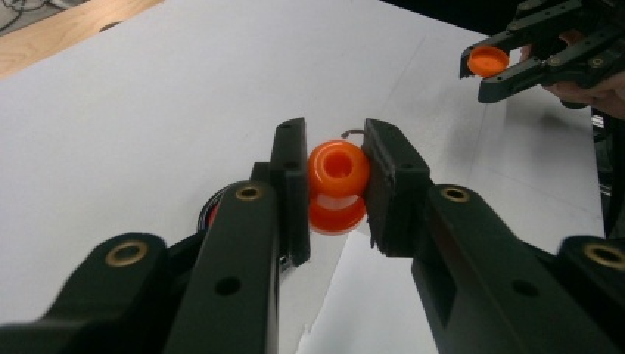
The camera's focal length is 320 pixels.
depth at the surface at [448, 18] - 19.1 in.
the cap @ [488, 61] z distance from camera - 9.3 in.
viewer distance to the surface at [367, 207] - 3.9 in.
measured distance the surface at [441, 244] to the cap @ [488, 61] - 8.7 in.
